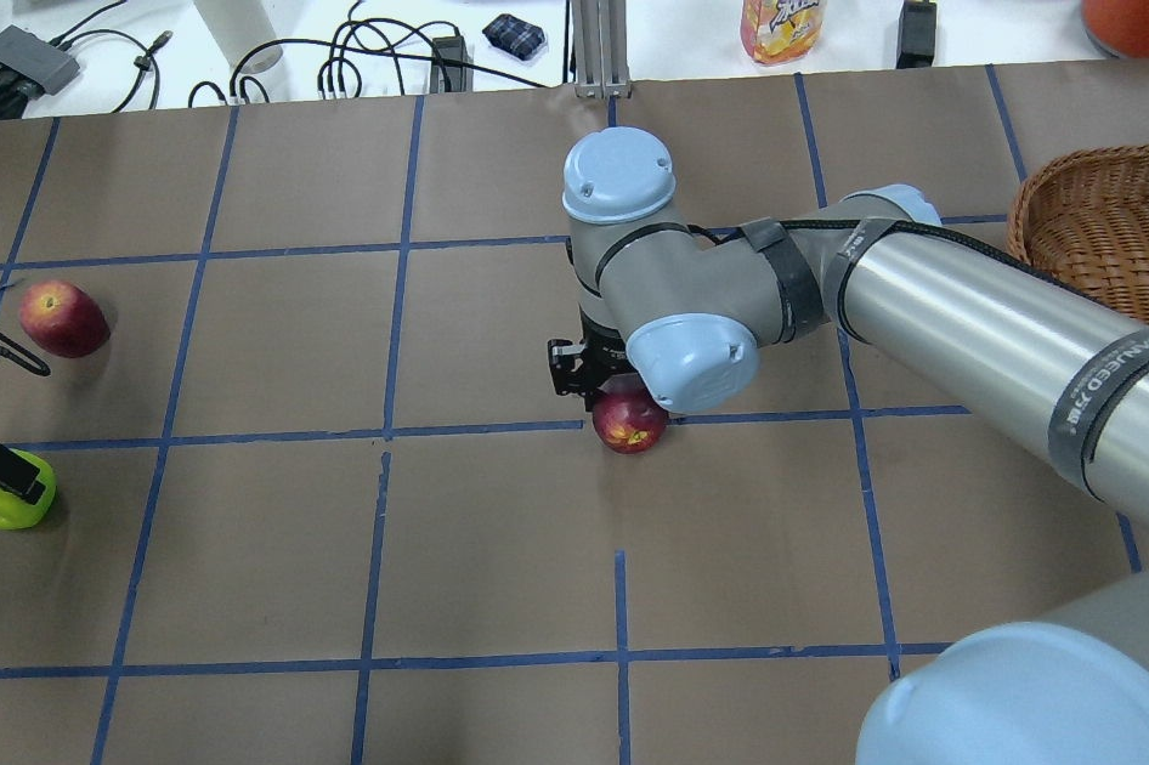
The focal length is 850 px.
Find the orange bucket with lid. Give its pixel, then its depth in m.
(1131, 28), 1.105 m
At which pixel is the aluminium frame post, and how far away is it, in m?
(601, 66), 1.026 m
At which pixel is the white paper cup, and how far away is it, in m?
(239, 27), 1.167 m
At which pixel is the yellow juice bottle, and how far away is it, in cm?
(773, 32), 114.6 cm
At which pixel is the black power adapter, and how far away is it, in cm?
(916, 46), 115.4 cm
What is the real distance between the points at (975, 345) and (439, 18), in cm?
109.9
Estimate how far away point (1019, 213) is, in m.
0.888
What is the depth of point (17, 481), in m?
0.771
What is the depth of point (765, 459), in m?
0.862
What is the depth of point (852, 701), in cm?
75.9
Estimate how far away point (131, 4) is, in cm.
130.4
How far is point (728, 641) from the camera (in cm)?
78.5
